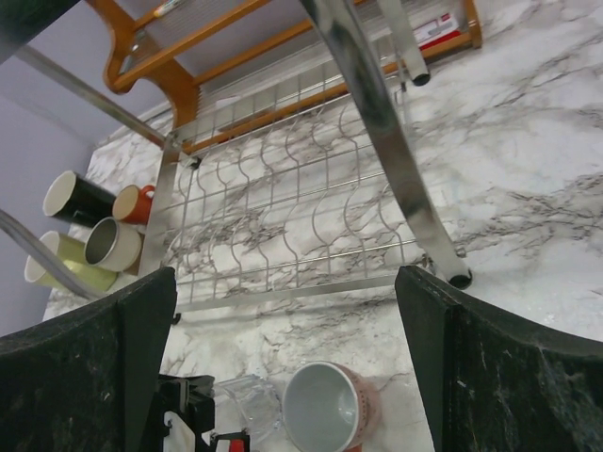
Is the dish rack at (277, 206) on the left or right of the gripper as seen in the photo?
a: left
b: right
a
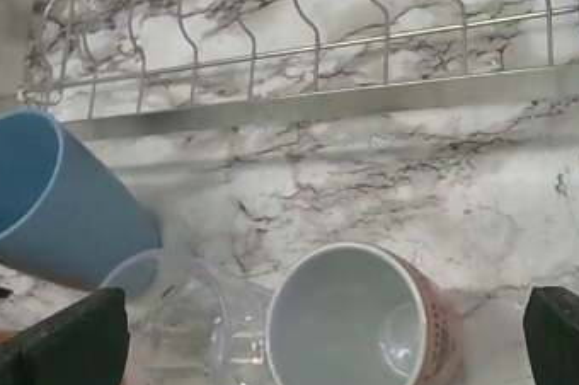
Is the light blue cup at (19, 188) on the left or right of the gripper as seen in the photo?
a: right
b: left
b
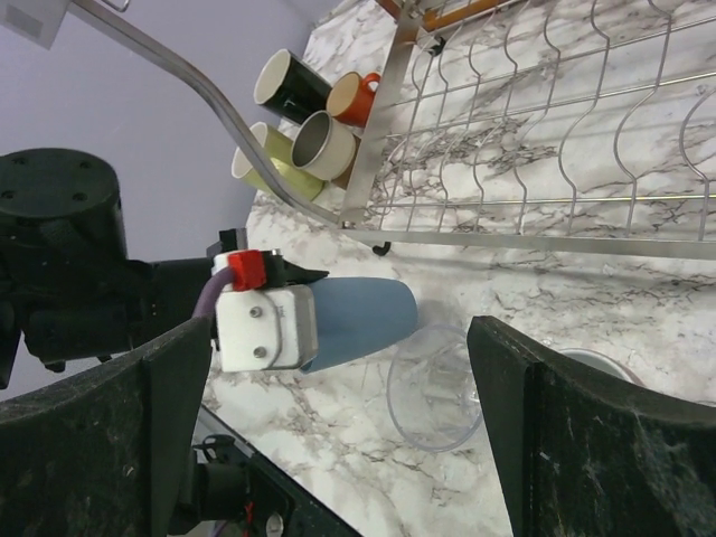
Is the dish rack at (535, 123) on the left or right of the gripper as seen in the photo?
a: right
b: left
a
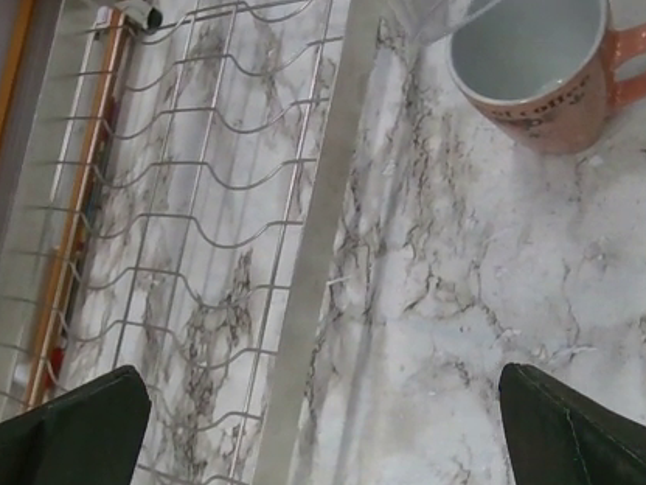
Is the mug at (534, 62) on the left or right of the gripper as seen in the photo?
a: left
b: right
b
